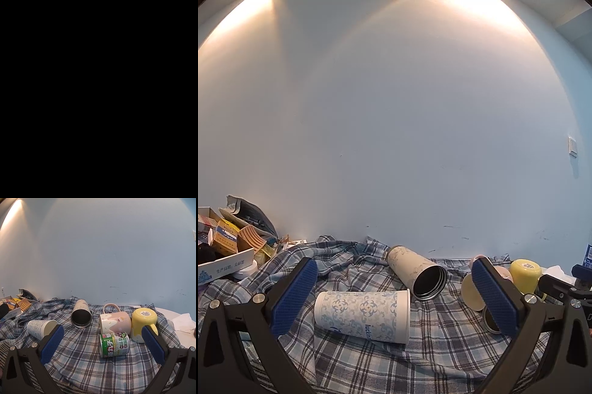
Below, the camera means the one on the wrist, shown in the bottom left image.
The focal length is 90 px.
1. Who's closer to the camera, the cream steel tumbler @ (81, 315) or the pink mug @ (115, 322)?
pink mug
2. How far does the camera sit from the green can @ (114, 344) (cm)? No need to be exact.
19
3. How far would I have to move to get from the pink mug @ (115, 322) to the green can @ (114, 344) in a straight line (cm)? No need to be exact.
8
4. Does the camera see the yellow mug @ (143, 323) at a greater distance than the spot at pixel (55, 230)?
no
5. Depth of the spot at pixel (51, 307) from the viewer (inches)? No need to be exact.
20
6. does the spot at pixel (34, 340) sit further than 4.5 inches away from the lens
yes
